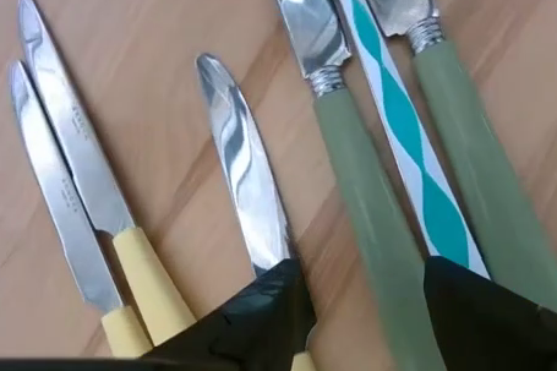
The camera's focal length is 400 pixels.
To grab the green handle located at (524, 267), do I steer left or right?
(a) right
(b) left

(a)

